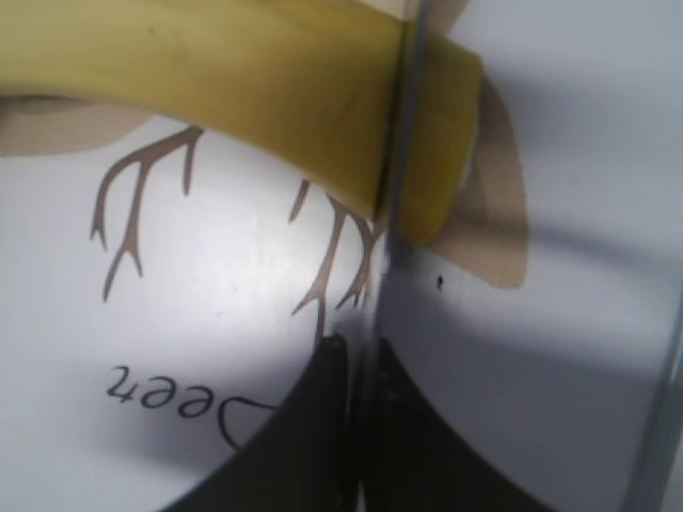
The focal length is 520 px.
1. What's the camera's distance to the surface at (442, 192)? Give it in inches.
4in
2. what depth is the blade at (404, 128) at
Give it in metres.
0.11m
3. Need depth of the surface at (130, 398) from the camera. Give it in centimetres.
13cm
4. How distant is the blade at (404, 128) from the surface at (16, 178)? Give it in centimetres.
10cm
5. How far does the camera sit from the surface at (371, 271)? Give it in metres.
0.13m
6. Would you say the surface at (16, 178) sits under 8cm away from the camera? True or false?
false
